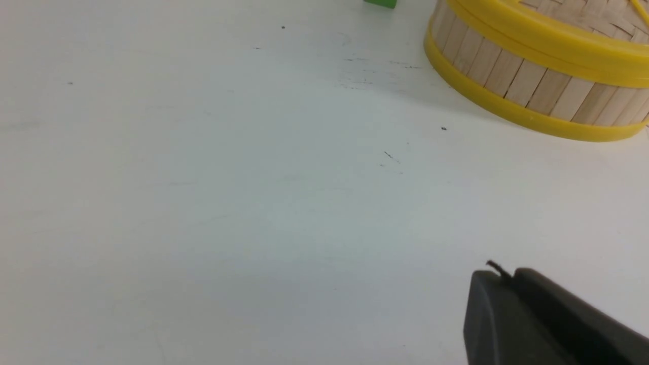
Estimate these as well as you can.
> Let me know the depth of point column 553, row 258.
27.3cm.
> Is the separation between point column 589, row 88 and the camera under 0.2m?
no
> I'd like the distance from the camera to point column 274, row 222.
I'd estimate 25.7cm.
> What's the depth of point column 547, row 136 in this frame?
36.6cm or so.
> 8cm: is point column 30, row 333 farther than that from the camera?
yes
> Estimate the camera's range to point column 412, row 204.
28.6cm or so.
